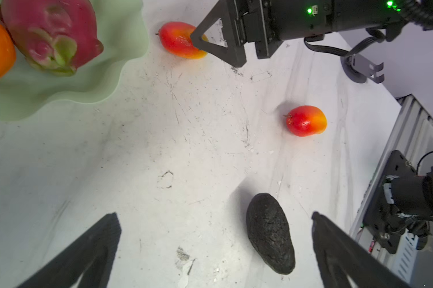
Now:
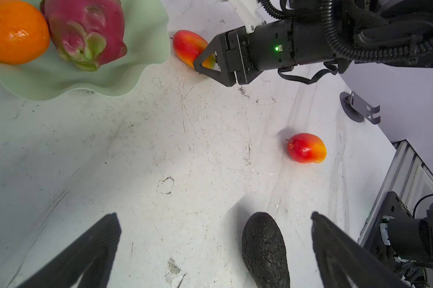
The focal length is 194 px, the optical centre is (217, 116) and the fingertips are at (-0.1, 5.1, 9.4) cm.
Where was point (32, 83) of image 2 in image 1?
[8, 100]
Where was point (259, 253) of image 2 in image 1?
[262, 234]
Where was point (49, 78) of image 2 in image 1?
[27, 89]
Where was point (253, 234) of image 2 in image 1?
[255, 217]
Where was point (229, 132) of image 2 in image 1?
[225, 116]
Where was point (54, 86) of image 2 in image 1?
[34, 97]
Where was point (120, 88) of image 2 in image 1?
[102, 90]
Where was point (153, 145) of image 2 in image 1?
[147, 141]
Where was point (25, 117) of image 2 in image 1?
[11, 134]
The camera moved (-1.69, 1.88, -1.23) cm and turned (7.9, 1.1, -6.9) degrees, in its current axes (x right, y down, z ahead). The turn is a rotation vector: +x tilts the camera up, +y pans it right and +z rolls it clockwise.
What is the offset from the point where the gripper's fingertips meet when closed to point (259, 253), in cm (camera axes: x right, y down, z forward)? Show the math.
In image 1: (262, 234)
Lens distortion: small
Corrected for the turn = (262, 234) rotated by (-7.9, -1.1, 6.9) degrees = (245, 279)
Shift in y = 279 - 253 = 26 px
Pixels from centre = 279 - 116 = 163 px
Depth = (focal length * move down - pixels from centre * move ahead) / shift = (194 * 1.88 - 163 * (-1.23)) / 26 = (364.72 - (-200.49)) / 26 = 565.21 / 26 = 21.7 cm
Right of the camera: about 4.7 cm
Down from the camera: about 14.4 cm
Offset = (right, down, depth) - fingertips = (4.7, 14.4, 21.7) - (-0.1, 5.1, 9.4) = (4.8, 9.3, 12.3) cm
Is that point where the fingertips would close? no
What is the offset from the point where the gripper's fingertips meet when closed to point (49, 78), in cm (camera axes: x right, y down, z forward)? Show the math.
In image 1: (27, 89)
Lens distortion: small
Corrected for the turn = (27, 89) rotated by (-7.9, -1.1, 6.9) degrees = (26, 93)
Shift in x = 26 - 49 = -23 px
Pixels from centre = 26 - 217 = -191 px
Depth = (focal length * move right - pixels from centre * move ahead) / shift = (194 * (-1.69) - (-191) * (-1.23)) / (-23) = (-327.86 - 234.93) / (-23) = -562.79 / (-23) = 24.5 cm
Right of the camera: about -21.3 cm
Down from the camera: about -4.5 cm
Offset = (right, down, depth) - fingertips = (-21.3, -4.5, 24.5) - (-0.1, 5.1, 9.4) = (-21.2, -9.6, 15.1) cm
Is that point where the fingertips would close? no
